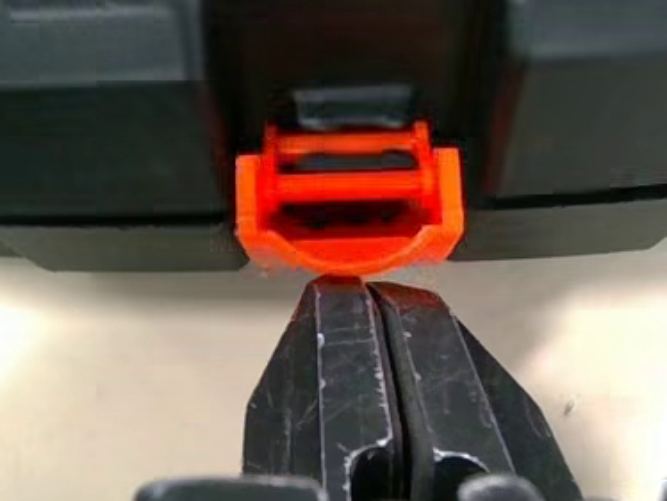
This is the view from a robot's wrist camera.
For this image, determine the depth of the spot at (312, 72). Give it in mm. 89 millimetres
how far away is the spot at (141, 414) from the camera in this shot
Give it in mm. 126 millimetres
Locate the latch with one point. If something is missing from the image, reply "missing". (350, 200)
